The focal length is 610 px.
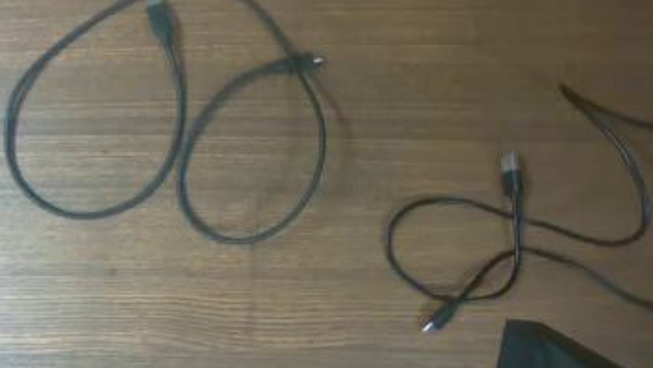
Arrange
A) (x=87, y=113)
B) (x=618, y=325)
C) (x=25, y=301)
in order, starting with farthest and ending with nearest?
(x=618, y=325), (x=87, y=113), (x=25, y=301)

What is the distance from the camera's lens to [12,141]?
0.41 m

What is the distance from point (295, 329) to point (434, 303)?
0.10m

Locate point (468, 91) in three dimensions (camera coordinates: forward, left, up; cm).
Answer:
(46.6, -10.1, 6.9)

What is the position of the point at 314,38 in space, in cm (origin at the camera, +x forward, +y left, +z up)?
(45.7, 1.0, 11.0)

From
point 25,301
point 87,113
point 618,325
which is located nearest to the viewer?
point 25,301

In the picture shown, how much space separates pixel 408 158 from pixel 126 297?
220 millimetres

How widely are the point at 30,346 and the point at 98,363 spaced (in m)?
0.05

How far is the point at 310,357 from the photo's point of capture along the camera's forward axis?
41.9cm

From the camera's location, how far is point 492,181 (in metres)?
0.46

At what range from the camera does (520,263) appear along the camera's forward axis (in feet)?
1.48

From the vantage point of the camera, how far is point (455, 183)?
45.3 cm

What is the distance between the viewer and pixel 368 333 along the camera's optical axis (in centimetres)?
42.7

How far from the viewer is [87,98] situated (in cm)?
42.6

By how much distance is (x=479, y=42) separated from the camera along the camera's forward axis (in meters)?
0.47

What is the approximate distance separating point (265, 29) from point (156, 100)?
9.9cm

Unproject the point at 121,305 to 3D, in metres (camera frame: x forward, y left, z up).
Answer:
(0.406, 0.140, -0.083)

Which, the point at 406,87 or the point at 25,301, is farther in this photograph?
the point at 406,87

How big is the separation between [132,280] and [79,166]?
9.0 centimetres

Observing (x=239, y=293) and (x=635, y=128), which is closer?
(x=239, y=293)

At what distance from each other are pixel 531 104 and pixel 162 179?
0.27 meters

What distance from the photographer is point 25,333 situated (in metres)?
0.39

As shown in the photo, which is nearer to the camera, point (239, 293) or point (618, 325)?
point (239, 293)
